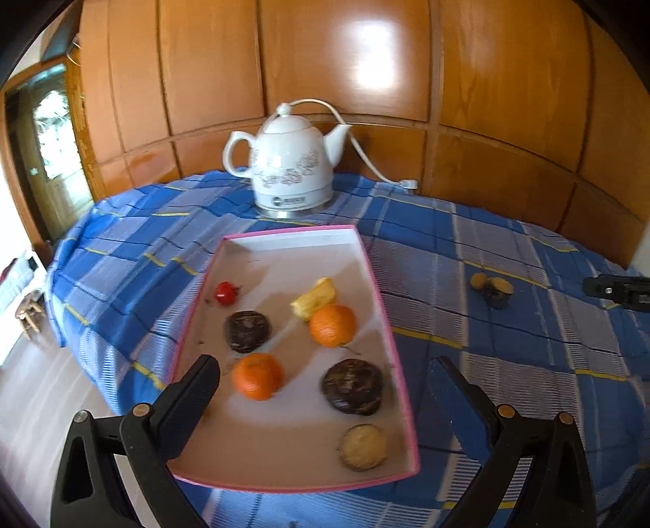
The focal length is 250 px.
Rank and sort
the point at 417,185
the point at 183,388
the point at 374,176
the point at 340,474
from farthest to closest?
the point at 374,176 → the point at 417,185 → the point at 340,474 → the point at 183,388

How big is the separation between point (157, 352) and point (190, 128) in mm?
671

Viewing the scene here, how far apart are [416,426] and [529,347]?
17.5cm

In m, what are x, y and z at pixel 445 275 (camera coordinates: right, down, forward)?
(0.158, -0.010, 0.298)

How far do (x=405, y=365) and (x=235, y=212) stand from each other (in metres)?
0.388

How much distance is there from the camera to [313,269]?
30.4 centimetres

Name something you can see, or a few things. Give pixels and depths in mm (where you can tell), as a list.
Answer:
- pink-rimmed tray [399, 373]: 171 mm
- white electric kettle [286, 162]: 355 mm
- wooden door [49, 154]
- blue checked cloth [508, 365]: 196 mm
- small yellow fruit [479, 280]: 271 mm
- cut passion fruit [496, 291]: 246 mm

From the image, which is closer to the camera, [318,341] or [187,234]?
[318,341]

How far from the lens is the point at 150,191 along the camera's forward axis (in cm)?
60.9

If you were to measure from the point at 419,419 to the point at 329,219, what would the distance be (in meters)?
0.319

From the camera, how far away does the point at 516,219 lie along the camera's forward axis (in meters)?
0.425

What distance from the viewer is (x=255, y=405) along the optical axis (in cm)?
18.2

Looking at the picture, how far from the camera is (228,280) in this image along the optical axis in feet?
0.972

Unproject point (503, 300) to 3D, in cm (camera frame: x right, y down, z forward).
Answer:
(21.9, 2.1, 24.5)

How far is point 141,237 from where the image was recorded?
1.378ft

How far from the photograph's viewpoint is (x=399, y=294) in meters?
0.274

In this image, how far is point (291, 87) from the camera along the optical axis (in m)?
0.429

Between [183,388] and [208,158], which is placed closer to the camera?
[183,388]
